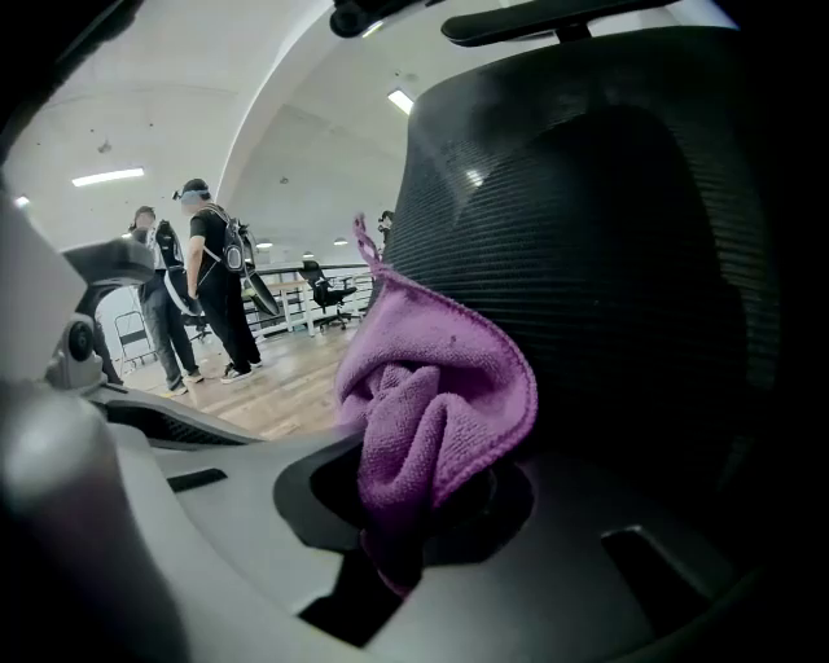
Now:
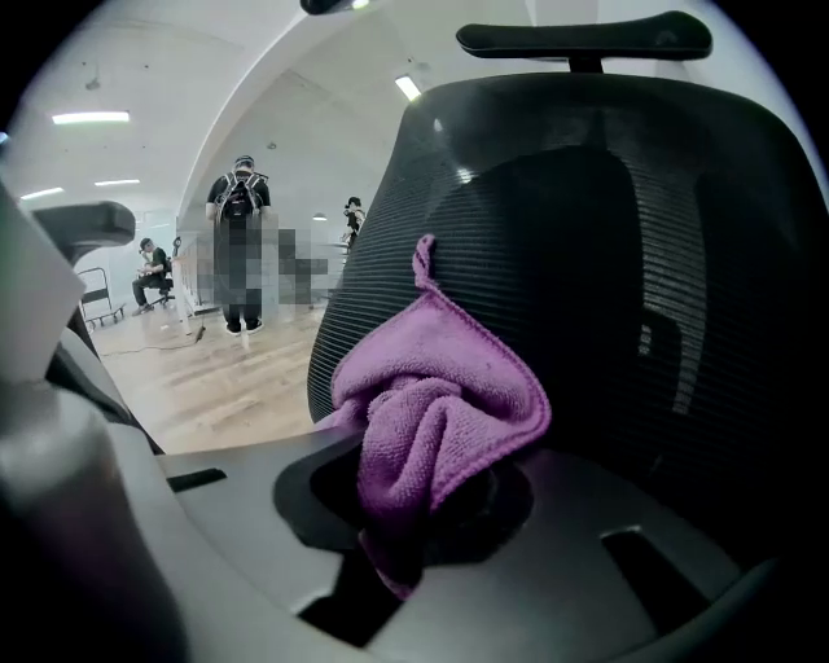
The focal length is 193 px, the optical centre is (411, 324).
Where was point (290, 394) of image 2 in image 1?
[332, 415]
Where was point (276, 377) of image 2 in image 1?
[316, 399]
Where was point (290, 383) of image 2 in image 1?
[331, 404]
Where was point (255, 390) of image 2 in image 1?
[297, 413]
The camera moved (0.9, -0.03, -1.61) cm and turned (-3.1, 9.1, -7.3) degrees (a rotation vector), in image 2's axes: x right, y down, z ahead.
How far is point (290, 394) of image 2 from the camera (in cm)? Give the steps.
Same point in image 1: (332, 415)
Lens distortion: too large to triangulate
Estimated depth: about 94.8 cm
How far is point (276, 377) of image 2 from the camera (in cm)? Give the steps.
Same point in image 1: (316, 399)
Lens distortion: too large to triangulate
Estimated depth: about 106.4 cm
